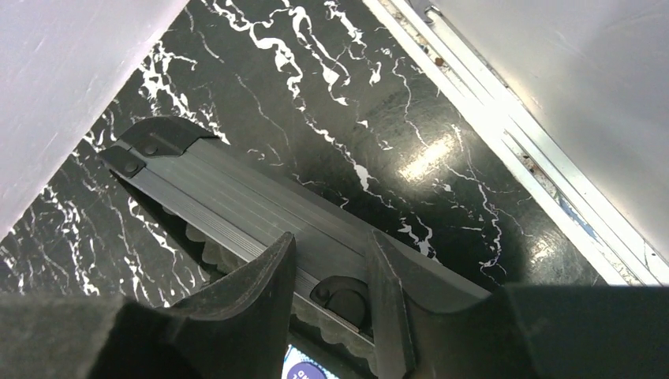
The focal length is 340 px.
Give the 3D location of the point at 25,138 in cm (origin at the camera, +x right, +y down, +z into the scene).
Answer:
(-39.8, -7.0, 43.5)

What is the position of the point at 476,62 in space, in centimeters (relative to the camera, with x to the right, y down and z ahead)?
(14.2, -13.1, 34.2)

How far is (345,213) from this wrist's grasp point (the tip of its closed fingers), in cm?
2.1

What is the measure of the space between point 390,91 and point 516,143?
131 millimetres

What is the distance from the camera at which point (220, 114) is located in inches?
16.00

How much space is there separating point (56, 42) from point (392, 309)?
0.463 m

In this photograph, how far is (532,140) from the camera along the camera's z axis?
32.4 cm

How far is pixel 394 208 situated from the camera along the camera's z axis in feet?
1.139

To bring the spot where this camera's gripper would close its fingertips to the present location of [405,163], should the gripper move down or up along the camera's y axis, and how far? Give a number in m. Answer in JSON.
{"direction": "up", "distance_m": 0.046}

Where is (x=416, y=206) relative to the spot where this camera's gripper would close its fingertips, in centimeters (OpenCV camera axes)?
(8.9, -0.4, 19.0)

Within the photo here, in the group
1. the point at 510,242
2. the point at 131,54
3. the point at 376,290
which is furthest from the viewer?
the point at 131,54

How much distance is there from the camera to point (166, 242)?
1.461 feet

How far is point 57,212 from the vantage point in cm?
51.0

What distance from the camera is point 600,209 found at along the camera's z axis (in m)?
0.306

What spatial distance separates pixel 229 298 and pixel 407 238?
0.286 m

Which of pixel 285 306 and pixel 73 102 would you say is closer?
pixel 285 306

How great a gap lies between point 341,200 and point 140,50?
325 mm

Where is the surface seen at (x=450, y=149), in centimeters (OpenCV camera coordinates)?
(11.1, -4.1, 32.6)

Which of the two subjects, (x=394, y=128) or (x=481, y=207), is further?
(x=394, y=128)

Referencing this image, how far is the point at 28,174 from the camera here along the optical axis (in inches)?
19.01

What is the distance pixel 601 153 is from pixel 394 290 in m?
0.294

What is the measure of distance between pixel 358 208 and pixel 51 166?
0.465m

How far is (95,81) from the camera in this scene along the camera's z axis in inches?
16.94

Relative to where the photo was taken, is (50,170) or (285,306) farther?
(50,170)

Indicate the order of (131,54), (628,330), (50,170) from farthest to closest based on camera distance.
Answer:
(50,170) > (131,54) > (628,330)

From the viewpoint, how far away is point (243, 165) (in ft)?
0.569

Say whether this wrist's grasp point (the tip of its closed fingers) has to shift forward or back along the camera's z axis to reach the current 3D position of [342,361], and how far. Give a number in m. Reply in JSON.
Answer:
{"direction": "forward", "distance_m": 0.169}
